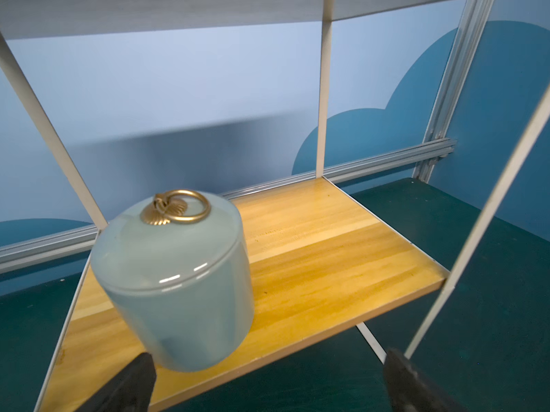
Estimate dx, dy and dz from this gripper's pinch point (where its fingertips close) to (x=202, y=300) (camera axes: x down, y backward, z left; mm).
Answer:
(-18, -6, 29)

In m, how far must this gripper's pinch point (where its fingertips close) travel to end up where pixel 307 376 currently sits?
0.223

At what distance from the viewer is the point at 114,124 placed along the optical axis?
0.366 m

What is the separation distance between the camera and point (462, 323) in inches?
12.23

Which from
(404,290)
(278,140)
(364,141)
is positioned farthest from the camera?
(364,141)

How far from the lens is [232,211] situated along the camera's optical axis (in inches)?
4.91

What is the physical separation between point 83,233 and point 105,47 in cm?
26.5

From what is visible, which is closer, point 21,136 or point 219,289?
point 219,289

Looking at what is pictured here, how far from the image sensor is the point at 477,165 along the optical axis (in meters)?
0.557

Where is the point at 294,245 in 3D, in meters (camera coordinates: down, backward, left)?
(0.036, -0.217, -0.018)

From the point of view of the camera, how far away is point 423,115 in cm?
62.5

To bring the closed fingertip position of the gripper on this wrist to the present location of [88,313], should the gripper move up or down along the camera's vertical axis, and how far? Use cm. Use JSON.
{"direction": "down", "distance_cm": 2.1}

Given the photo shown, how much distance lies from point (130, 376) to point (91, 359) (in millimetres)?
106

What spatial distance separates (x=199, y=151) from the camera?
0.438m

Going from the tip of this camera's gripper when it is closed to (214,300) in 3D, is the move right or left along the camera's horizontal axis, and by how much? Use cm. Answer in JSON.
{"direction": "left", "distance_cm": 2.5}

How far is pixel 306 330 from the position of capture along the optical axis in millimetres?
149

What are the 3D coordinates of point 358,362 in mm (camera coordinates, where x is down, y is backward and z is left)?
(180, -275, -102)

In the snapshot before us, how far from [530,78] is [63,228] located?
898mm

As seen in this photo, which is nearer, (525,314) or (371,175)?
(525,314)

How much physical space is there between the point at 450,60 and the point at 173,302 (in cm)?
74.5

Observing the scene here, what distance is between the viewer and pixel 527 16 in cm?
46.1

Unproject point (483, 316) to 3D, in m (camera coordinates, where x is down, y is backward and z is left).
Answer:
(0.143, -0.318, -0.288)

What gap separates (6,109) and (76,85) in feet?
0.302

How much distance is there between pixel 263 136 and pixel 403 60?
13.72 inches

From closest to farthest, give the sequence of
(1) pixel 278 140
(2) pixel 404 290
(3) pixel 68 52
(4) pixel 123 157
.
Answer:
(2) pixel 404 290 < (3) pixel 68 52 < (4) pixel 123 157 < (1) pixel 278 140

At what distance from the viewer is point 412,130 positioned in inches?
24.95
